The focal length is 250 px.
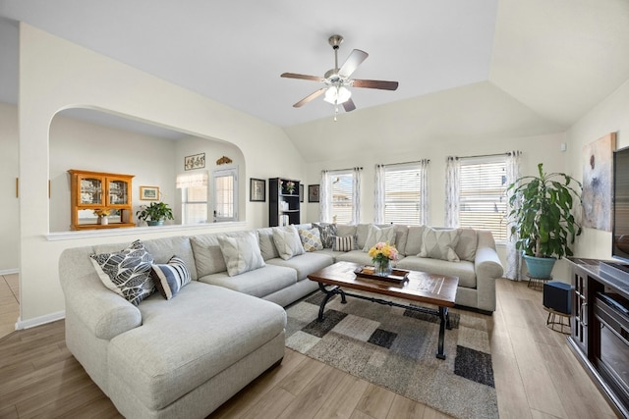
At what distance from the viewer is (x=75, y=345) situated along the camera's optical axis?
1.91 m

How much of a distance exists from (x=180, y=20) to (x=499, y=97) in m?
4.24

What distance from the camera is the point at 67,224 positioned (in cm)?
496

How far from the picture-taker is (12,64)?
10.4ft

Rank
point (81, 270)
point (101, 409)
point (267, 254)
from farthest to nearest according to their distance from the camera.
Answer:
point (267, 254)
point (81, 270)
point (101, 409)

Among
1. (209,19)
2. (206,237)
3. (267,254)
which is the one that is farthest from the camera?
(267,254)

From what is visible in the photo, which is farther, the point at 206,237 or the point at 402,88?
the point at 402,88

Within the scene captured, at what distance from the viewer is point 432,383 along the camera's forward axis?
178 cm

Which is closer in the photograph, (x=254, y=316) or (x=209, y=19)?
(x=254, y=316)

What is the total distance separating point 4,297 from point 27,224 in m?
1.68

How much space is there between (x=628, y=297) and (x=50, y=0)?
4762 millimetres

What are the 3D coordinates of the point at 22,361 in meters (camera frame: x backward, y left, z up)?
(-2.01, 2.33, -1.21)

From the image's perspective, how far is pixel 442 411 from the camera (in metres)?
1.54

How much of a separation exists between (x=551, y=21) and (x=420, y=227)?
2739 millimetres

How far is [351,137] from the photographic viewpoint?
5441 millimetres

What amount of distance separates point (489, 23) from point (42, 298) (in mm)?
5267

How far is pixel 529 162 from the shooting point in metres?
4.21

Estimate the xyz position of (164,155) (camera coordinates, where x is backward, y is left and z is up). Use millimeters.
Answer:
(-6473, 3836, 1384)

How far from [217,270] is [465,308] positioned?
2.93 metres

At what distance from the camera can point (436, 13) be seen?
226 centimetres

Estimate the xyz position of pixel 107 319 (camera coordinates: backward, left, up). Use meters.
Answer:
(-1.47, 1.20, -0.64)

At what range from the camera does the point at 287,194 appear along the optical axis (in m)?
5.70

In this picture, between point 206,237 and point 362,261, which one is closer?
point 206,237
